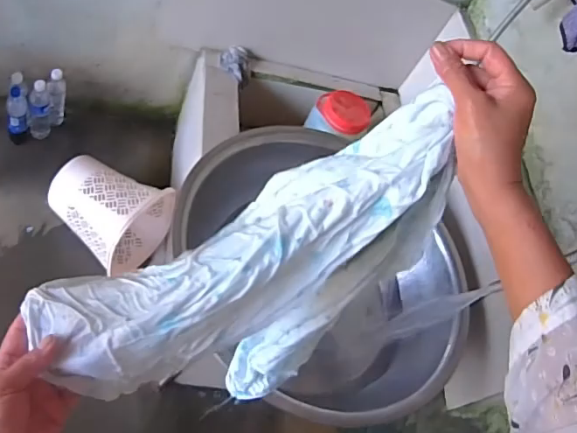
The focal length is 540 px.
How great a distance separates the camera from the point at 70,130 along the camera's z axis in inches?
63.74

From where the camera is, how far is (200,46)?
1.511 meters

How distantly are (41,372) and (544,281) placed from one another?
40.1 centimetres

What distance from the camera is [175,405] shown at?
1.362 meters

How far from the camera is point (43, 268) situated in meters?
1.368

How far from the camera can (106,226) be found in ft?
4.245

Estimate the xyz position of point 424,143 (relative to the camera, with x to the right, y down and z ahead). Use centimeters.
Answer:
(10.7, -5.6, 40.9)

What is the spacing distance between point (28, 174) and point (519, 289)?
4.907 feet

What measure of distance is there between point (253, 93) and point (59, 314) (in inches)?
48.15

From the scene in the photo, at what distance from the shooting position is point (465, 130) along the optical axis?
0.388 m

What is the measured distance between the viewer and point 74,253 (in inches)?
56.64

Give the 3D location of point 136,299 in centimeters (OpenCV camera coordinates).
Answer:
(-12.2, 6.7, 41.9)

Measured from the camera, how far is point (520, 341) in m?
0.383

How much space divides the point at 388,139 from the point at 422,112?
4.7 cm

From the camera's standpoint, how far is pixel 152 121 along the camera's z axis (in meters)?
1.762

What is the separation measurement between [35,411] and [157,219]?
1.149 meters

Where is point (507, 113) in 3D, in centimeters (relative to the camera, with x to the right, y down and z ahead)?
(16.4, -7.5, 37.1)
